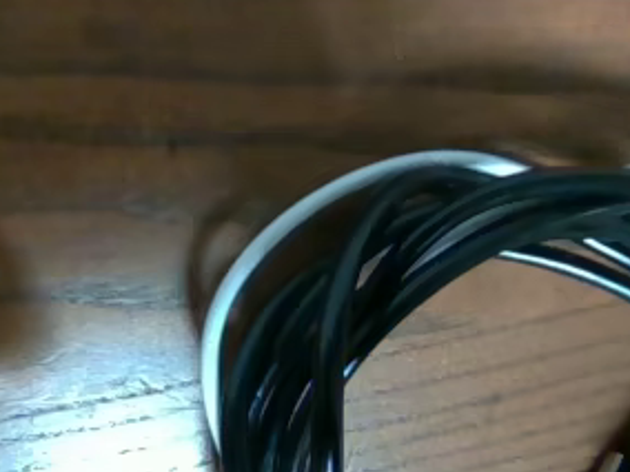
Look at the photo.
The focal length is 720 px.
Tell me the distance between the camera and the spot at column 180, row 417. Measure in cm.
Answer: 12 centimeters
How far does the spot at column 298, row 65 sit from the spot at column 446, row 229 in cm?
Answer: 4 centimeters
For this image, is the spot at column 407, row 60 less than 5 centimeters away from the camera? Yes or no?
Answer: no
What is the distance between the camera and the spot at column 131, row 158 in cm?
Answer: 11 centimeters
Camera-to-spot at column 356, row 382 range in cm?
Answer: 13 centimeters
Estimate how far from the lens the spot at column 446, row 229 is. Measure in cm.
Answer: 12 centimeters
